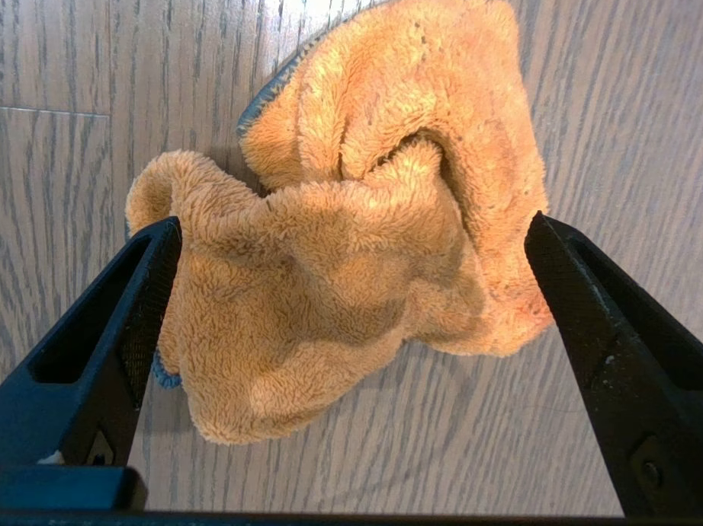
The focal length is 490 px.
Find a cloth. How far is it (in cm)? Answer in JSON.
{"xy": [353, 282], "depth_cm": 16.8}
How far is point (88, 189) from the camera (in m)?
0.196
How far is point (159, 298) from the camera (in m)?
0.108
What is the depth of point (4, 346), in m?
0.213
